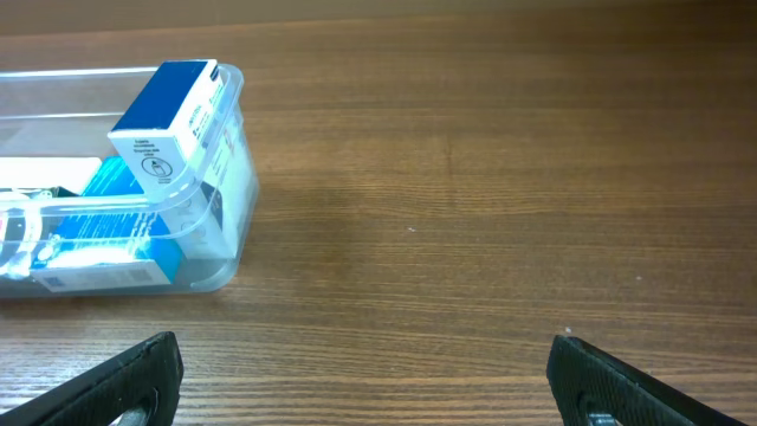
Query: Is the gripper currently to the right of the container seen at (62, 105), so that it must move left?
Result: yes
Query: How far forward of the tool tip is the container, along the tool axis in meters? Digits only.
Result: 0.204
